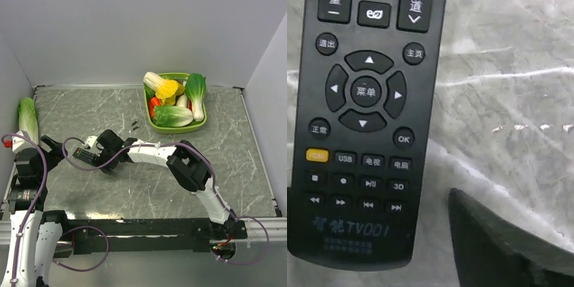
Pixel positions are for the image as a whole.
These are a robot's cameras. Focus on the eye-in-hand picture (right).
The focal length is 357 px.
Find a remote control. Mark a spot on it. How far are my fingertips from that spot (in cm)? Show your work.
Where the fingertips would meet: pixel (368, 197), depth ≈ 14.9 cm
Remote control: pixel (366, 101), depth ≈ 12.0 cm
Forward = object depth − fingertip depth = 12.0 − 14.9 = -2.9 cm
Right of the fingertips ≈ 0.0 cm
Down from the fingertips ≈ -3.6 cm
Distance = √(forward² + right² + down²) = √((-2.9)² + 0.0² + (-3.6)²) = 4.6 cm
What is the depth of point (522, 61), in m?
0.14
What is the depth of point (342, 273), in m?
0.16
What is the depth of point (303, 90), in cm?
12.1
